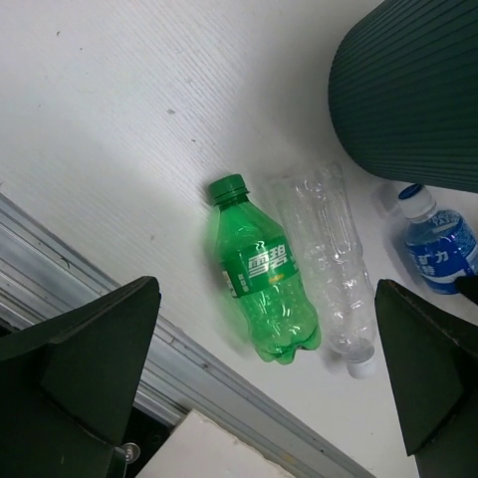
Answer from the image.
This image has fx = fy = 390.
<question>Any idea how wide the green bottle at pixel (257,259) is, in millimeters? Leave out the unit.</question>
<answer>58</answer>
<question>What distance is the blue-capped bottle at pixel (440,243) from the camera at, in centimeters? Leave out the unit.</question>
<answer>38.0</answer>
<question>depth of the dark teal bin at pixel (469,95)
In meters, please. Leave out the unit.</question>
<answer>0.205</answer>
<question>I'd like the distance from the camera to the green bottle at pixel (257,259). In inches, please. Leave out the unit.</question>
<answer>12.1</answer>
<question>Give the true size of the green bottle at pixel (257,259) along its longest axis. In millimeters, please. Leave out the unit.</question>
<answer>158</answer>
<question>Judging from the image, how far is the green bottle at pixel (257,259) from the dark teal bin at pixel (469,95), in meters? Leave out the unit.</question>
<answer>0.181</answer>
